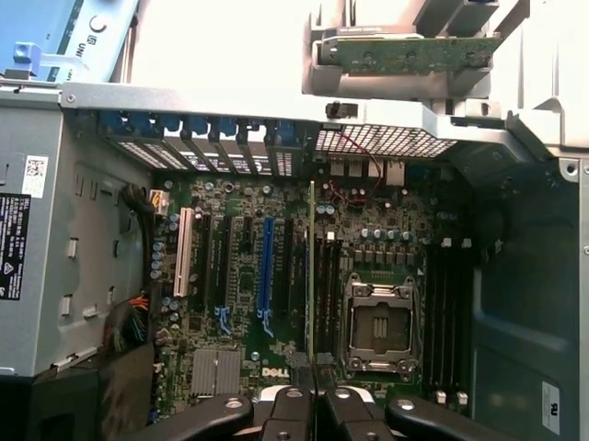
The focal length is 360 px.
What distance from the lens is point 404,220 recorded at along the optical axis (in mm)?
367

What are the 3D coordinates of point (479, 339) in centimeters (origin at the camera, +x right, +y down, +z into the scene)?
(17.7, 11.0, 34.4)

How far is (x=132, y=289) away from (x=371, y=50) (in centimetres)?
31.6

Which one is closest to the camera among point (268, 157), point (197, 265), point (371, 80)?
point (268, 157)

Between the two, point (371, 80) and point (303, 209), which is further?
point (371, 80)

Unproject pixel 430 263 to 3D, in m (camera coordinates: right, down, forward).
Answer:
(0.137, 0.039, 0.362)

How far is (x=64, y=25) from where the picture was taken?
0.368 metres

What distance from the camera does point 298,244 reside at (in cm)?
36.3

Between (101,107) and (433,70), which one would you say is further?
(433,70)

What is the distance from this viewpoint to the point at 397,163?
341 mm

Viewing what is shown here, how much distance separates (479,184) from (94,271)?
320 mm

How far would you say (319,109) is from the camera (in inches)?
8.71

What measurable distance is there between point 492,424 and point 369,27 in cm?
36.8

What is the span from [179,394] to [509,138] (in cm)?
35.7

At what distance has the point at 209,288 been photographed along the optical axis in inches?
14.12

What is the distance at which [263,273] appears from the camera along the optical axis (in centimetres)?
35.6

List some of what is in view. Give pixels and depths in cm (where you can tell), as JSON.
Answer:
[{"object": "ram", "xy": [313, 265]}, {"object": "open processor socket", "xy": [380, 322], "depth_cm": 35.6}]

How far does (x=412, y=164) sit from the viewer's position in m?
0.354
